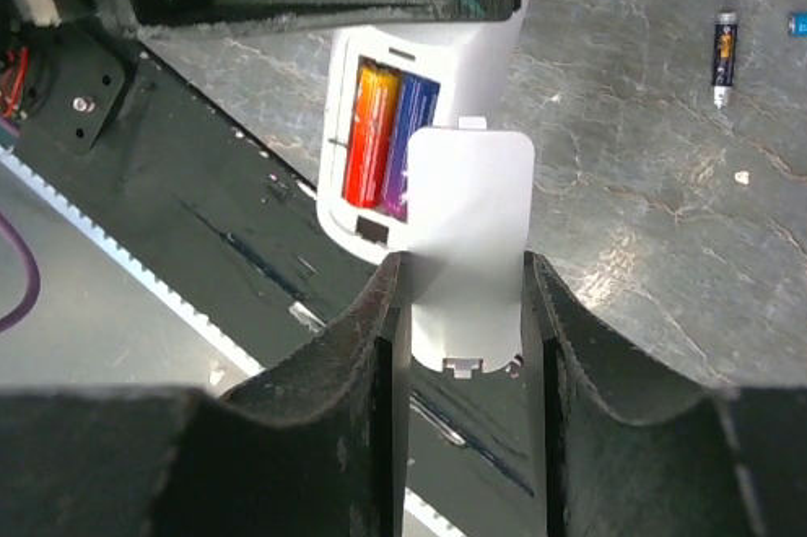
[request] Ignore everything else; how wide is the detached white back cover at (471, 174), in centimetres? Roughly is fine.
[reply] 3 cm, roughly.
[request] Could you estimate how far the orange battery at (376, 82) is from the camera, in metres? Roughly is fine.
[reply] Maybe 0.15 m.
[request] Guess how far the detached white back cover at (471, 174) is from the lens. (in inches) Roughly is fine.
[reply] I'd say 6 in.
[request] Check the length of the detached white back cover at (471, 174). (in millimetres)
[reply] It comes to about 62 mm.
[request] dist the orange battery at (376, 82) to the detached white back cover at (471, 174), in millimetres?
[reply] ~33 mm
